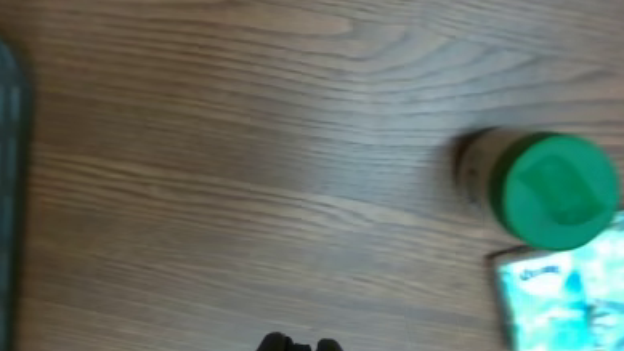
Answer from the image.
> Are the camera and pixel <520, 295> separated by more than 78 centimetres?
nope
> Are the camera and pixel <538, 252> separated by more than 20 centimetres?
yep
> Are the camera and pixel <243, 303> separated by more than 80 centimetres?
nope
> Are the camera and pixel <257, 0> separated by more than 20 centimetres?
yep
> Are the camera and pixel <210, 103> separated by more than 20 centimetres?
yep
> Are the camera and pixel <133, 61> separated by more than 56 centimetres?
nope
